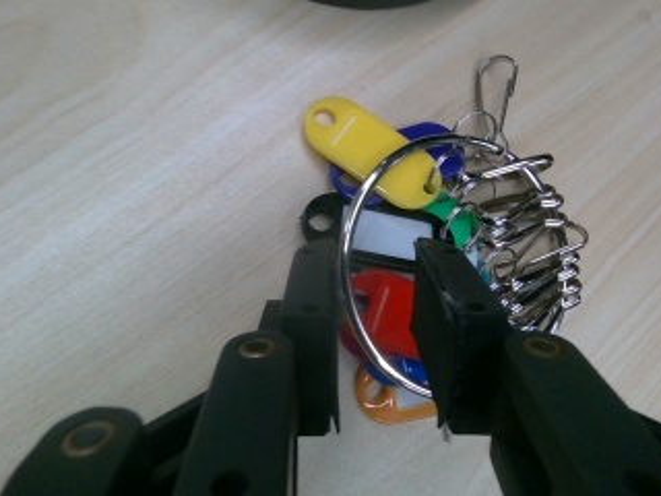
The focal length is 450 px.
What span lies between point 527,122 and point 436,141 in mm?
47

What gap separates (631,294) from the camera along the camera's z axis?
173mm

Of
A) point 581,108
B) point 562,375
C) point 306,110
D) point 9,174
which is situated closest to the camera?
point 562,375

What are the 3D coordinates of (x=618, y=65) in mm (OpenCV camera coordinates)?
(117, -74, 180)

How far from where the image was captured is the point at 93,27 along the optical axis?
4.93 inches

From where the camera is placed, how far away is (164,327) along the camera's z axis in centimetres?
12.5

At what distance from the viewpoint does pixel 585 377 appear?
0.064 meters

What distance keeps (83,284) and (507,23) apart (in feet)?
0.552

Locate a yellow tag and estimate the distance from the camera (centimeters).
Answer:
[366, 141], 13.9 centimeters

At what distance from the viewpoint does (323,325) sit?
7.4cm

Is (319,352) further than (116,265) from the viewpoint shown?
No

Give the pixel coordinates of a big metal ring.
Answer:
(345, 232)

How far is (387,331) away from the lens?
116mm

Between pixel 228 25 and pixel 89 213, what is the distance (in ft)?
0.228

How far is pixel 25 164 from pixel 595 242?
7.51 inches

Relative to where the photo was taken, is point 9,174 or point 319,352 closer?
point 319,352

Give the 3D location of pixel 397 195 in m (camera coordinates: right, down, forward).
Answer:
(0.020, -0.016, 0.136)

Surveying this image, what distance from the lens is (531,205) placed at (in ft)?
0.512

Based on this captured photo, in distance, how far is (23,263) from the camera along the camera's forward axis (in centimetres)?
11.7
